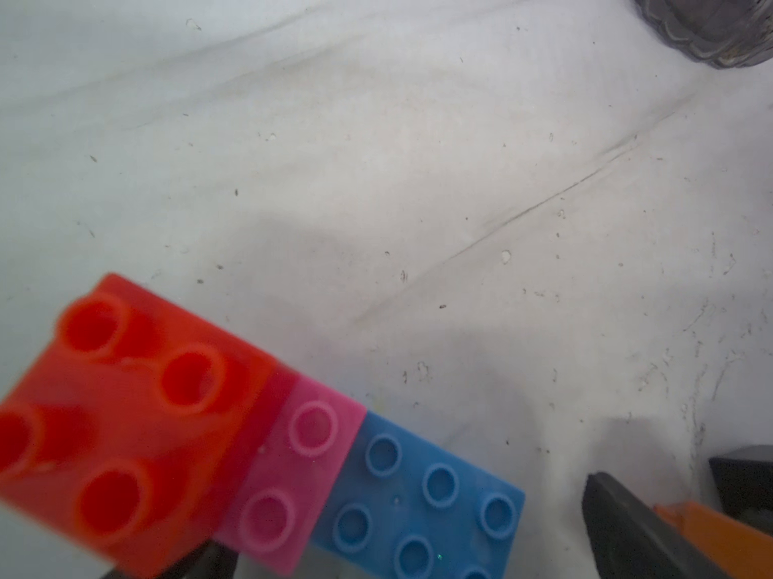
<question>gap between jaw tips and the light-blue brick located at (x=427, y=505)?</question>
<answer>About 13 millimetres</answer>
